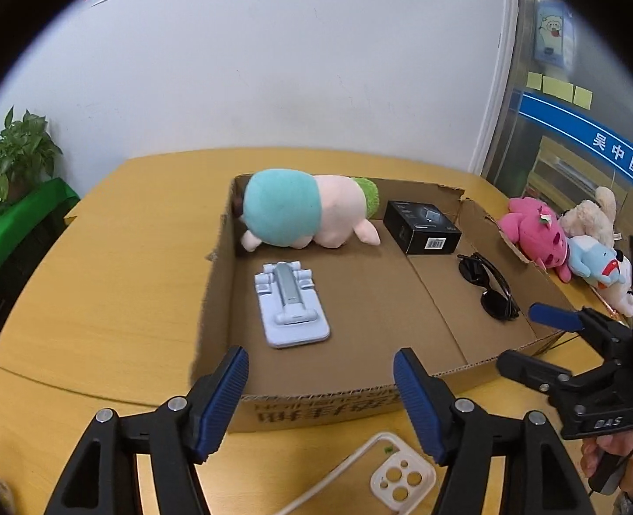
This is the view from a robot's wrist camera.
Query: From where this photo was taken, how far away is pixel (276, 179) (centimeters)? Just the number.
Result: 30.8
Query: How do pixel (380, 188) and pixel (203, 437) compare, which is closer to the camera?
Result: pixel (203, 437)
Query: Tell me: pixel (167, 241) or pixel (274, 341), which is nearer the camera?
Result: pixel (274, 341)
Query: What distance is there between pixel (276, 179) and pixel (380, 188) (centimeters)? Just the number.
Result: 20.0
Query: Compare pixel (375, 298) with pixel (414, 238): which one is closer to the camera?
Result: pixel (375, 298)
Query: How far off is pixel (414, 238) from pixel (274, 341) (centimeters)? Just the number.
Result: 25.5
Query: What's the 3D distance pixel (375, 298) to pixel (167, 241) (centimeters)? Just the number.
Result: 31.2
